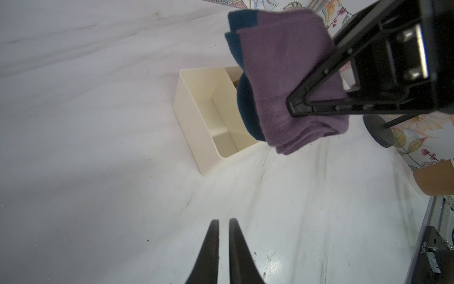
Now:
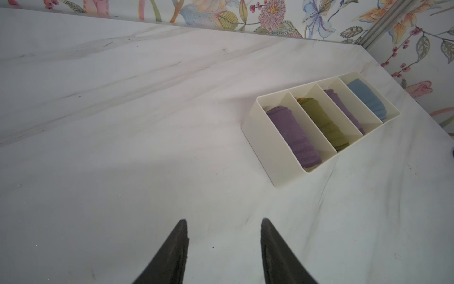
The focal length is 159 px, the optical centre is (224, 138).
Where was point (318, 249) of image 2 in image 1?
[259, 216]
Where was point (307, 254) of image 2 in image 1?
[250, 222]
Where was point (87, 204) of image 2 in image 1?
out of view
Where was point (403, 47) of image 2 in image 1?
[333, 26]
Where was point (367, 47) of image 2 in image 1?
hidden
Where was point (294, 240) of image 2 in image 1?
[237, 212]
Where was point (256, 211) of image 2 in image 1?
[198, 192]
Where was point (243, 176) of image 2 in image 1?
[183, 158]
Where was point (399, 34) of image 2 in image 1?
[330, 13]
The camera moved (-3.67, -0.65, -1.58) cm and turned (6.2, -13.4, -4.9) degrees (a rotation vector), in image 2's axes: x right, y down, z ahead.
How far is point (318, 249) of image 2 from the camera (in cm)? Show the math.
Same point in image 1: (259, 216)
Lens distortion: small, but non-square pixels can throw off triangulation
Depth by eye ≈ 21.6 cm
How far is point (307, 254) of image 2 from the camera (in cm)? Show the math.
Same point in image 1: (250, 222)
Lens distortion: small, but non-square pixels can throw off triangulation
Depth by eye ≈ 20.9 cm
